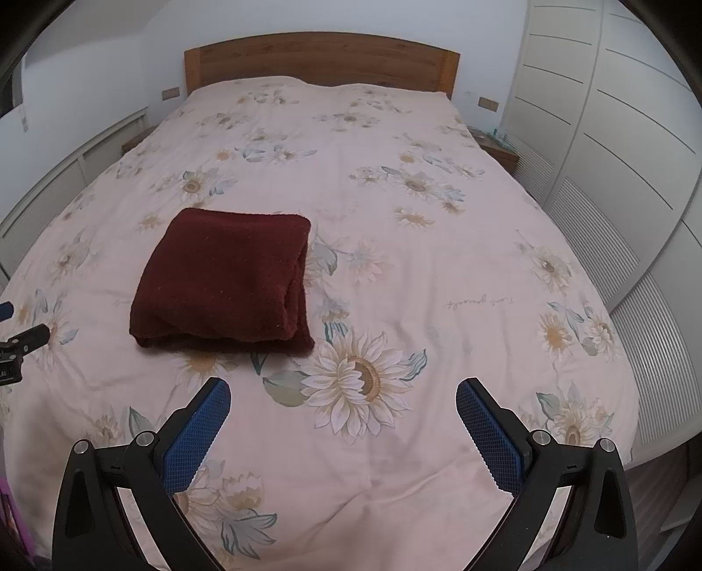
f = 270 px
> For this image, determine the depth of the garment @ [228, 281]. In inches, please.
12.0 inches
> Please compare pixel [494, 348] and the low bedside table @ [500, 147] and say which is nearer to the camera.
pixel [494, 348]
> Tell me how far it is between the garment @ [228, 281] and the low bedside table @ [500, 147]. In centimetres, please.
199.2 centimetres
